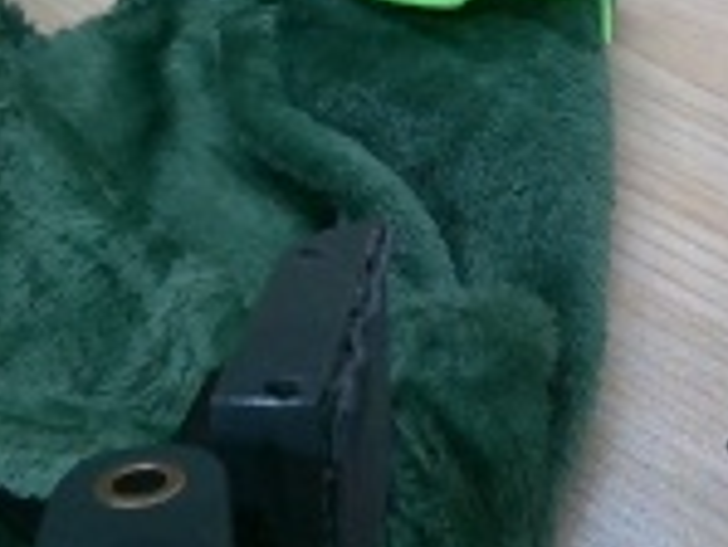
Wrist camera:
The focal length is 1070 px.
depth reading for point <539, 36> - 6 inches.
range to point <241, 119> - 7 inches.
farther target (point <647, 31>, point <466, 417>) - Point <647, 31>.
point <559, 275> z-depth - 6 inches.
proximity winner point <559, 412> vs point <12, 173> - Point <559, 412>.
